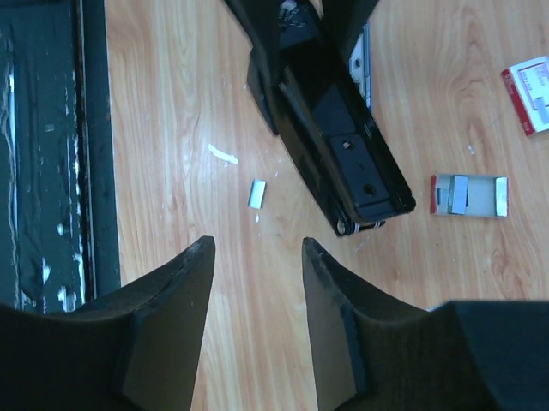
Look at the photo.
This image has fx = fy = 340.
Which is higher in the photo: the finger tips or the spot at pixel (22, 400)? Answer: The finger tips.
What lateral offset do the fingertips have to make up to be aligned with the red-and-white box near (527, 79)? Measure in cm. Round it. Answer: 25 cm to the right.
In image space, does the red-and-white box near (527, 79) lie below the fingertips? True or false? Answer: False.
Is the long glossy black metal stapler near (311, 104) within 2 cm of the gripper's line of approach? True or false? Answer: False.
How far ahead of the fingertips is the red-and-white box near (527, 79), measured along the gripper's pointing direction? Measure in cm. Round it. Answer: 22 cm.
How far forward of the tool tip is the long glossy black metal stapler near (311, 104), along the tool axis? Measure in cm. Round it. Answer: 6 cm.
